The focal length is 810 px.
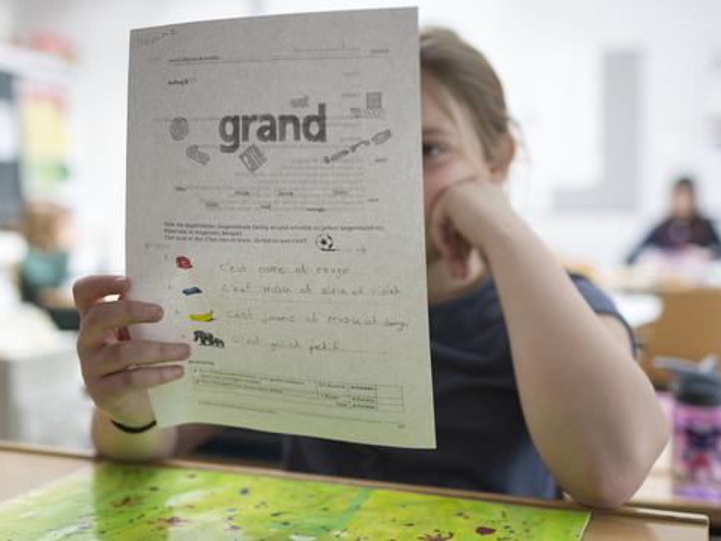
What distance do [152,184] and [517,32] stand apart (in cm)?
557

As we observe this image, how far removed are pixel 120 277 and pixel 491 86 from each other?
0.59 metres

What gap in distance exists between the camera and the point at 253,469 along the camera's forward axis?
0.87 metres

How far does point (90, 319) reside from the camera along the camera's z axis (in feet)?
2.43

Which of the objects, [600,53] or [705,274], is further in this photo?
[600,53]

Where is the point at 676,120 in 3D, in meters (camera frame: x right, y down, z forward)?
(2.22, -1.05, 5.72)

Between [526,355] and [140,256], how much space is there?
40cm

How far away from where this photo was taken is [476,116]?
1070 millimetres

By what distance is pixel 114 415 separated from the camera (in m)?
0.83

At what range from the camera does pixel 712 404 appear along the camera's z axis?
3.87ft

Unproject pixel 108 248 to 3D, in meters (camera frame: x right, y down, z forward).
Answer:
(-1.73, -0.15, 5.49)

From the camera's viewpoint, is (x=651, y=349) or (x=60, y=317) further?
(x=60, y=317)

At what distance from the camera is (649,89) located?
225 inches

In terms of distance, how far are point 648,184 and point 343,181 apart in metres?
5.57

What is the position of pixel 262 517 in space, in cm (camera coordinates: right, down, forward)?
(-9, 22, 72)

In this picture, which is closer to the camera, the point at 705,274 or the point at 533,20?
the point at 705,274

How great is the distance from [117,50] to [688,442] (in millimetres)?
6117

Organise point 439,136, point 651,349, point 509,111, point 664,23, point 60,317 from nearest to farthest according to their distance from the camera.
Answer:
point 439,136 → point 509,111 → point 651,349 → point 60,317 → point 664,23

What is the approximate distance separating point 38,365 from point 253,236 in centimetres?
294

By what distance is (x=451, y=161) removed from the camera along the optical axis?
0.99m

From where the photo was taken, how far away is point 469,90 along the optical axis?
3.50ft

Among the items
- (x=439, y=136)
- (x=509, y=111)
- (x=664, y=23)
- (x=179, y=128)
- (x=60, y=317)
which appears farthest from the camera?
(x=664, y=23)

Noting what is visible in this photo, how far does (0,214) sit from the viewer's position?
223 inches
